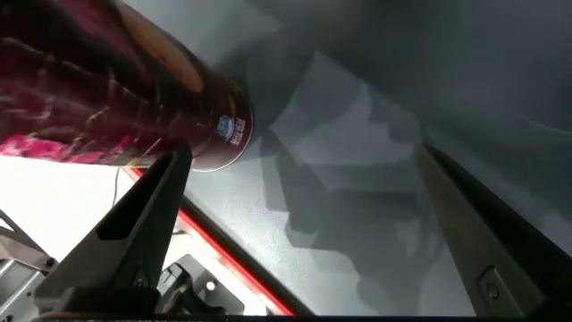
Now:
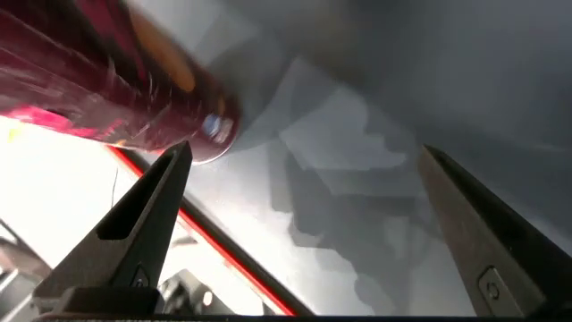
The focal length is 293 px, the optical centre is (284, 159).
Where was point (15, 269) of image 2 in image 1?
[12, 258]
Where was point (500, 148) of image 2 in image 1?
[520, 136]
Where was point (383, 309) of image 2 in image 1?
[387, 310]
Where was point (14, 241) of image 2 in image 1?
[12, 230]
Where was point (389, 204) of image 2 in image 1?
[394, 197]
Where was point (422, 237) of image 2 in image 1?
[429, 233]
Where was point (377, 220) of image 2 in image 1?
[381, 214]
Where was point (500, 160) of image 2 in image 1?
[519, 149]
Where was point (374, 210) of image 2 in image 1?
[377, 203]
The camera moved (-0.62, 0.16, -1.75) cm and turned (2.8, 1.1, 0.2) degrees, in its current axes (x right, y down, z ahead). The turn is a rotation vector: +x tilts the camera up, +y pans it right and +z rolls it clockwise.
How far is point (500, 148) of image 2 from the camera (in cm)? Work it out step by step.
In image 1: (520, 136)
Lens distortion: small
With the camera's turn undone = (520, 136) rotated by (-2.8, -1.1, -0.2) degrees = (510, 150)
Disparity in x = 510 - 500 = 10 px
Pixels from centre = 510 - 284 = 226 px
Depth = (focal length · move right - pixels from centre · move ahead) / disparity = (293 · (-0.62) - 226 · (-1.75)) / 10 = (-181.66 - (-395.5)) / 10 = 213.84 / 10 = 21.4 cm
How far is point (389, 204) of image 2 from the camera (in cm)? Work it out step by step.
In image 1: (394, 197)
Lens distortion: small
With the camera's turn undone = (394, 197) rotated by (-2.8, -1.1, -0.2) degrees = (389, 211)
Disparity in y = 211 - 204 = 7 px, too small to triangulate
Depth ≈ 21.6 cm
